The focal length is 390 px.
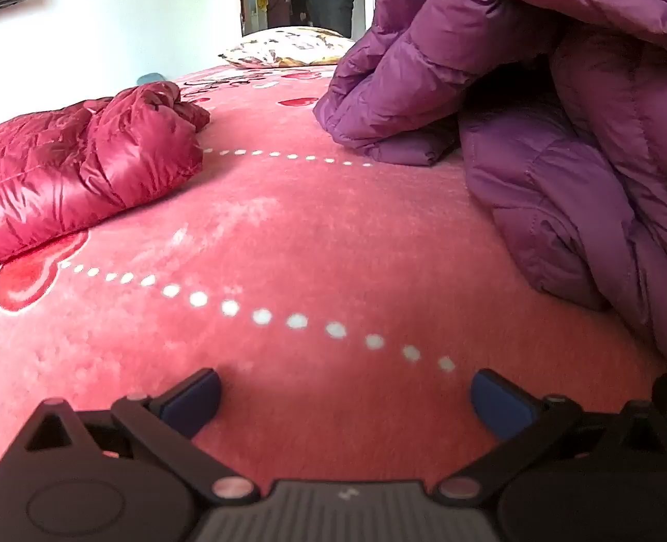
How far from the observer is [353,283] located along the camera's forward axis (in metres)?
0.178

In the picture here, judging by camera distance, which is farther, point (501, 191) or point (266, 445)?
point (501, 191)

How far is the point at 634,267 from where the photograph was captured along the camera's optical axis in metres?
0.123

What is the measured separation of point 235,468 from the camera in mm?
110

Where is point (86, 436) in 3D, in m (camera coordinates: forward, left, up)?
(0.067, 0.055, -0.036)

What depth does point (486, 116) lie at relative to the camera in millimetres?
200

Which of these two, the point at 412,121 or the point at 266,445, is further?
the point at 412,121

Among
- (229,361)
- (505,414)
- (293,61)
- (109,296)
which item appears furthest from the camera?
(293,61)

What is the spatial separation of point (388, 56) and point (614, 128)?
5.29 inches

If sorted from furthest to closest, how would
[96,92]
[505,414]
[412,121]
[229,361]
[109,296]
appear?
[96,92] → [412,121] → [109,296] → [229,361] → [505,414]

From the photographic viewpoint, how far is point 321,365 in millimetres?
142

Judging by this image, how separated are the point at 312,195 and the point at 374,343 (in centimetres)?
12.6

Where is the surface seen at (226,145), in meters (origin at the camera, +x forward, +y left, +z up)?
(0.328, 0.097, 0.113)

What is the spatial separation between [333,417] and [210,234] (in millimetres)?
136

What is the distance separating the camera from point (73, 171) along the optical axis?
0.206 metres

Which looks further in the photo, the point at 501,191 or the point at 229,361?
the point at 501,191

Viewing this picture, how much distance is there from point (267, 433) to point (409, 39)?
19.9 cm

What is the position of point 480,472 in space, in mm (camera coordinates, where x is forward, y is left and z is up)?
(62, -27, -38)

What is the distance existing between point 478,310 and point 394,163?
0.154 meters

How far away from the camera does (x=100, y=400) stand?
12.8cm

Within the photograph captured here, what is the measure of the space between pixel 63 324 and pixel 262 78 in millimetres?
560

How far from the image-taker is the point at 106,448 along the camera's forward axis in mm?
79

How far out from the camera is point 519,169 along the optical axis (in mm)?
165
